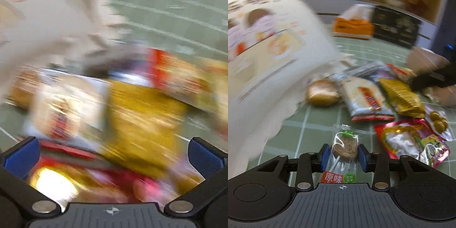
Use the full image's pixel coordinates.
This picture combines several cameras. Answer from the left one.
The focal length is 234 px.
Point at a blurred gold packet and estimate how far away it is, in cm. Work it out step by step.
Location: (140, 122)
Endpoints: (106, 125), (180, 137)
Size in pixels = √((180 - 106)² + (137 - 125)²) = 75 px
True size ≈ 7.7 cm
Depth = focal length × true size / size in pixels = 234 × 7.7 / 75 = 24.0 cm
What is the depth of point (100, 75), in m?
0.295
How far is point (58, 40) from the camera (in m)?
0.319
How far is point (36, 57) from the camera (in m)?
0.314
